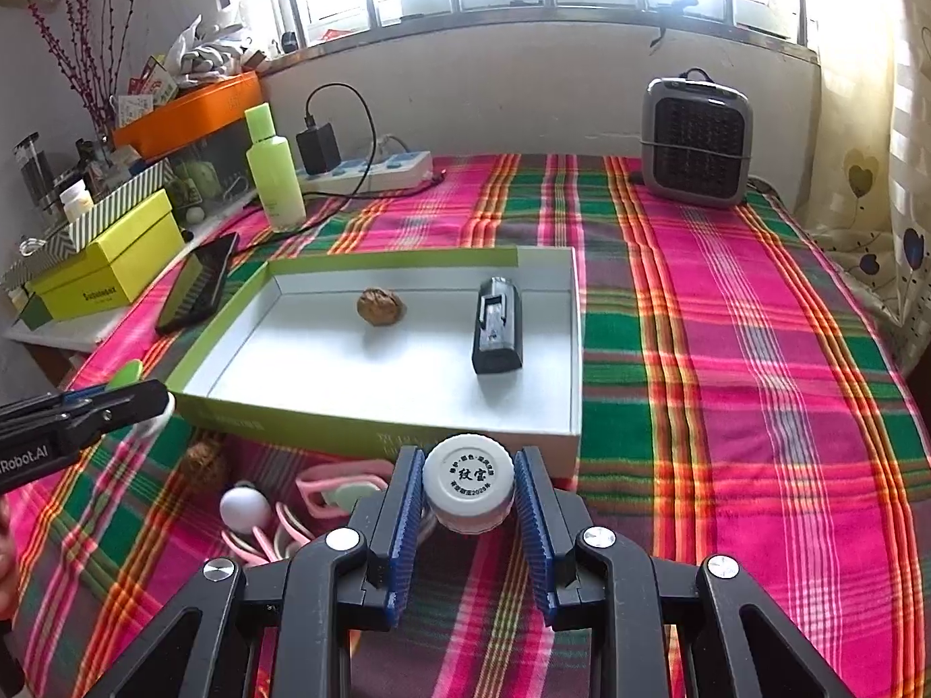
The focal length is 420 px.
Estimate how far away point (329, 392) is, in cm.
23.9
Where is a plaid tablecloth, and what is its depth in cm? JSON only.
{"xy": [738, 375], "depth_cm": 20.1}
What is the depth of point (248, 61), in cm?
49.3
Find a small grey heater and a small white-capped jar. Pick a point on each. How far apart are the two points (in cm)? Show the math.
Small grey heater: at (694, 143), depth ≈ 32.2 cm
Small white-capped jar: at (468, 483), depth ≈ 11.2 cm
Offset across the image ≈ 33.1 cm
Depth offset = 32.2 - 11.2 = 21.0 cm
Straight-line distance = √(offset across the image² + depth offset²) = √(33.1² + 21.0²) = 39.2 cm
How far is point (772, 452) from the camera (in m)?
0.165
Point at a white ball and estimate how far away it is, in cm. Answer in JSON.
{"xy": [246, 507], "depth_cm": 16.5}
